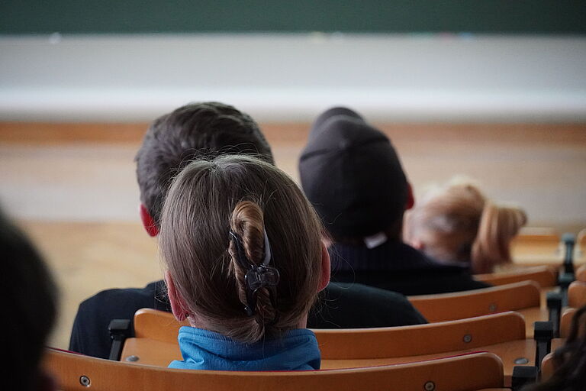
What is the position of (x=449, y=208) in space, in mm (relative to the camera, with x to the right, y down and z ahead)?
(516, 42, 5082)

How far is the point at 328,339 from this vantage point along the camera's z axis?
2.78 m

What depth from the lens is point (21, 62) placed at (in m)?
12.4

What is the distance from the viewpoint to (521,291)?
3.74 metres

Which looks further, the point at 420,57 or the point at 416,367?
the point at 420,57

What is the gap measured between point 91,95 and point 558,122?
3743 mm

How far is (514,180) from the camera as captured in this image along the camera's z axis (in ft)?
33.5

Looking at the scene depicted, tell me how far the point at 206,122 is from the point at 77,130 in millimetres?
8823

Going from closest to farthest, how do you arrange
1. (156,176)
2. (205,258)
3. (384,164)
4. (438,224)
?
(205,258) < (156,176) < (384,164) < (438,224)

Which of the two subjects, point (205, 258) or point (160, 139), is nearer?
point (205, 258)

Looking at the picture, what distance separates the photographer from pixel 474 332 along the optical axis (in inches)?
118

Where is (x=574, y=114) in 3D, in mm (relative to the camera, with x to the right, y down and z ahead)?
(2216, -639, 12086)

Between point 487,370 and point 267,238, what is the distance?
424 mm

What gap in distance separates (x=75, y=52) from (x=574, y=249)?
24.1ft

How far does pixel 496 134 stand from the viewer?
469 inches

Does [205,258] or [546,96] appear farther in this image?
[546,96]

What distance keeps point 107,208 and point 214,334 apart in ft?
23.5

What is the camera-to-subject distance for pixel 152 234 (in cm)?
363

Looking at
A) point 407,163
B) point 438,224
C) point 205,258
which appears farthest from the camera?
point 407,163

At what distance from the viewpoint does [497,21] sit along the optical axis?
38.8ft

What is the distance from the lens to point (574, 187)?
390 inches

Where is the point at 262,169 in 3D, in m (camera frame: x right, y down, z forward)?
(-0.05, -0.04, 2.42)

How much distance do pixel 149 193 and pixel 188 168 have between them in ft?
3.64
